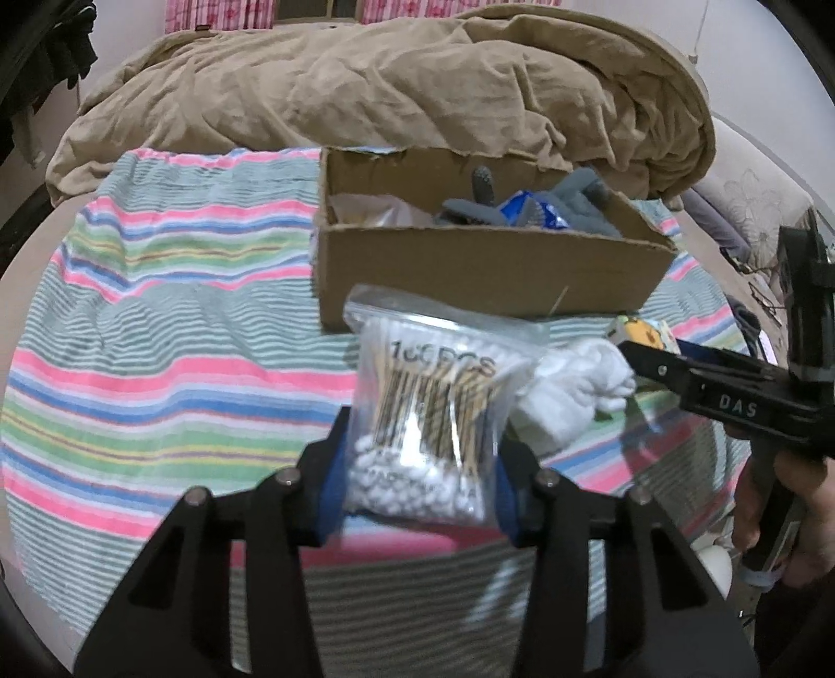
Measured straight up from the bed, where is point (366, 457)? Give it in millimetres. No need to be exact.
28 mm

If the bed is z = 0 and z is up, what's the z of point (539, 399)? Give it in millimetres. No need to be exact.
28 mm

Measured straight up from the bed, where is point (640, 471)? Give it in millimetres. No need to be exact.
0 mm

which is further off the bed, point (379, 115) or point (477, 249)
point (477, 249)

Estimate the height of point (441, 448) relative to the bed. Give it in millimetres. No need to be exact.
32 mm

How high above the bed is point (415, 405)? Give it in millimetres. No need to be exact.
34 mm

